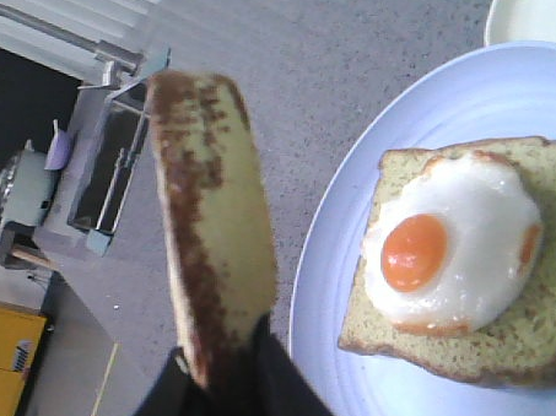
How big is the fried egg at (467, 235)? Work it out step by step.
Real span ≈ 8.8 cm
Endpoints: (383, 313), (522, 185)
Span in pixels = sqrt((522 - 383)^2 + (313 - 185)^2) = 189 px
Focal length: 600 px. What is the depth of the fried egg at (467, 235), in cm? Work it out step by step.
Depth = focal length * real span / span in pixels = 600 * 8.8 / 189 = 27.9 cm
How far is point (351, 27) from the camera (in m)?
0.483
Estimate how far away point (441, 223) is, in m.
0.272
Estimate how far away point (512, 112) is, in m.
0.281
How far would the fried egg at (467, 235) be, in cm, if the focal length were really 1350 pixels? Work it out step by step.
Depth = focal length * real span / span in pixels = 1350 * 8.8 / 189 = 62.9 cm
